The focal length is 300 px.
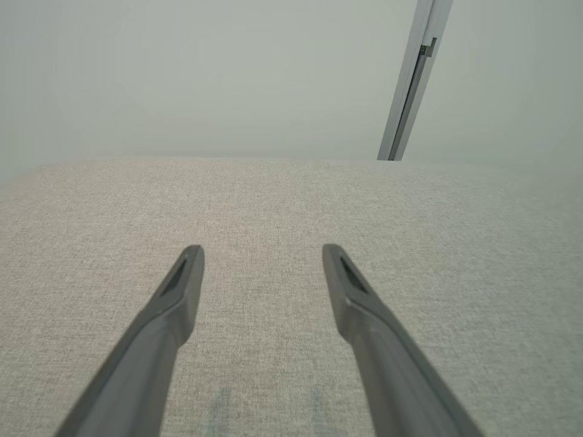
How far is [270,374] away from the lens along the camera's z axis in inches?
6.41

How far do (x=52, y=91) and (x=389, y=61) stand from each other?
64.3cm

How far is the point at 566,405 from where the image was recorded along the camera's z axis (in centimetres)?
16.3

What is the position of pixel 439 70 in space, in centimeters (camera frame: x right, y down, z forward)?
(29.2, -29.3, 59.8)

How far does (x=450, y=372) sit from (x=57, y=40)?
27.45 inches

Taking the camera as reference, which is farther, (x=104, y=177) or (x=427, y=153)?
(x=427, y=153)

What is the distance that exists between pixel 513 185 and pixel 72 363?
46.5 centimetres

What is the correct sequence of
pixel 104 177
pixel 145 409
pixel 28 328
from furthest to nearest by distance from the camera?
pixel 104 177 → pixel 28 328 → pixel 145 409

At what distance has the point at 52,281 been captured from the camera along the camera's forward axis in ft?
0.652

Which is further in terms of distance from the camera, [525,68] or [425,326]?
[525,68]

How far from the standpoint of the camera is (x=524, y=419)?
0.513 feet

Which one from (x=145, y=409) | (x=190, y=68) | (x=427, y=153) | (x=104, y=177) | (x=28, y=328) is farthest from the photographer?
(x=427, y=153)

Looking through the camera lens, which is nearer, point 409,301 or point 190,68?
point 409,301

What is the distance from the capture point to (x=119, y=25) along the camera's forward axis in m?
0.471

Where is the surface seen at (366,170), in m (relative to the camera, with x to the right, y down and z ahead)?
(0.094, -0.061, 0.387)

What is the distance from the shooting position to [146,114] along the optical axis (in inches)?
22.24

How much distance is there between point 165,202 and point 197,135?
0.360 meters

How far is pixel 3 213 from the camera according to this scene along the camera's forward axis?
0.873 ft

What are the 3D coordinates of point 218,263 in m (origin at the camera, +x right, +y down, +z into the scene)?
(-0.055, 0.034, 0.223)

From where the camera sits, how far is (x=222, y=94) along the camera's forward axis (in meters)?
0.565

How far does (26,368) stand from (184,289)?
0.491 feet

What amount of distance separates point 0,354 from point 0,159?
659 mm

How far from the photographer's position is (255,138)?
0.624 m
